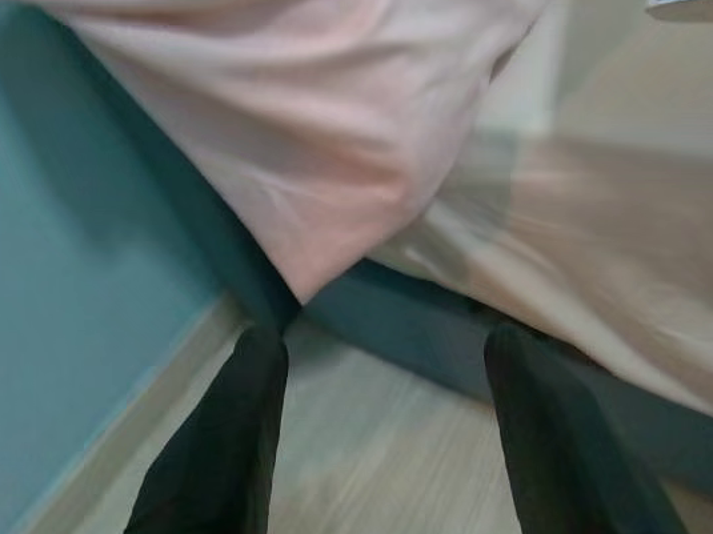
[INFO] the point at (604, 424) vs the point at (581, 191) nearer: the point at (604, 424)
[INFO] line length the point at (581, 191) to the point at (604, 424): 0.265 m
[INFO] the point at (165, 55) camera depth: 0.289 m
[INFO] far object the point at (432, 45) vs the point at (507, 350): the point at (432, 45)
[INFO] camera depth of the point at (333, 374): 0.715 m
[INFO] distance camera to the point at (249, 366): 0.086 m
